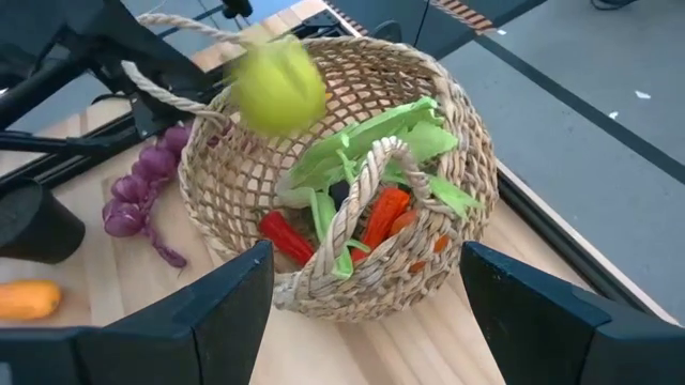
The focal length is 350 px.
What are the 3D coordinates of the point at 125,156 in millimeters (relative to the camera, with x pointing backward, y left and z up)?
(-646, 398, 71)

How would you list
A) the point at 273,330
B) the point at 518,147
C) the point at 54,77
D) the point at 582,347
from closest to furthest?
the point at 582,347, the point at 273,330, the point at 54,77, the point at 518,147

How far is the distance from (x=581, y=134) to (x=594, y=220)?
391mm

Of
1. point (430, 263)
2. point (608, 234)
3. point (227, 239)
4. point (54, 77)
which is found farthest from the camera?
point (608, 234)

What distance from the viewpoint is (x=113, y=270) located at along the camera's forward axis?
523 mm

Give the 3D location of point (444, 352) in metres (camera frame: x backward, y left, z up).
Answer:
(-0.390, -0.121, -0.179)

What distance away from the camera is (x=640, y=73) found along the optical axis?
1.50 meters

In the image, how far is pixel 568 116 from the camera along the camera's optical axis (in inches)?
57.14

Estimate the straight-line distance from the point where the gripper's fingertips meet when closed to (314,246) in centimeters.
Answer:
36.7

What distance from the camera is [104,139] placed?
631 mm

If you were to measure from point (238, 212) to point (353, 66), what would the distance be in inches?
8.92

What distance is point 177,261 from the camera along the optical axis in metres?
0.51

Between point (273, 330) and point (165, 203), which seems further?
point (165, 203)

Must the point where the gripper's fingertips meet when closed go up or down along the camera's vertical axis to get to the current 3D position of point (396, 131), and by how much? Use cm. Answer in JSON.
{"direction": "up", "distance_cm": 7.0}

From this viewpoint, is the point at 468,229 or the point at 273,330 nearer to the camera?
the point at 468,229

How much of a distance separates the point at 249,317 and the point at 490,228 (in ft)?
1.39

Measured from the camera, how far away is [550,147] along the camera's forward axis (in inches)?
54.81

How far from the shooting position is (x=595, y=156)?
133.6cm

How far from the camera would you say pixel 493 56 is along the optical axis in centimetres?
170.5

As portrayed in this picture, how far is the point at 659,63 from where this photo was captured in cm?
150.4

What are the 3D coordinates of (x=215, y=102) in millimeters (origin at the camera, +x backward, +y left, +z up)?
(-353, 125, 94)

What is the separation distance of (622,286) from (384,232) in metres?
0.26

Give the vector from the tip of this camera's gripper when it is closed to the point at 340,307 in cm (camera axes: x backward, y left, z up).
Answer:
(-16.3, 0.8, -7.0)

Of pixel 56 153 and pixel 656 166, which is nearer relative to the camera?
pixel 56 153

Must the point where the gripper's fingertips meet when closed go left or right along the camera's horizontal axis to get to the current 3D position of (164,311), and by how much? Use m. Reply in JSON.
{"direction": "left", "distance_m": 0.042}

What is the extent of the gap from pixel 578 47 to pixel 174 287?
197.7 centimetres

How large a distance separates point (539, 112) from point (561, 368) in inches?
66.44
